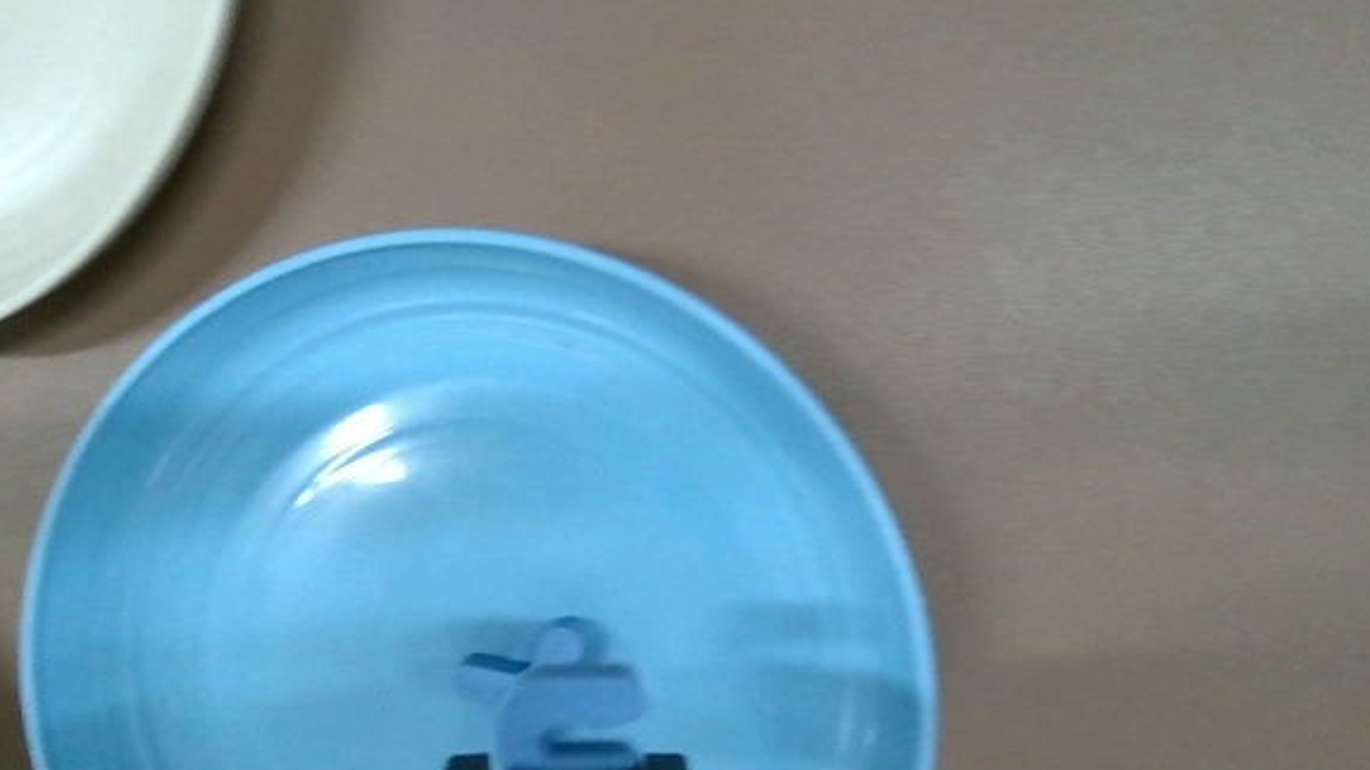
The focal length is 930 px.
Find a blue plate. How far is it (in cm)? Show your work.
Location: (413, 449)
Edges: (30, 586), (907, 555)
Span in pixels = √((907 - 30)² + (586 - 555)²) = 878 px
True span ≈ 18.8 cm
Distance from the camera = focal length · true span / span in pixels = 930 · 18.8 / 878 = 19.9 cm
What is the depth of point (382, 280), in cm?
19.5
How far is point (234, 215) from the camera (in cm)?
21.6
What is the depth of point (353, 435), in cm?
21.4
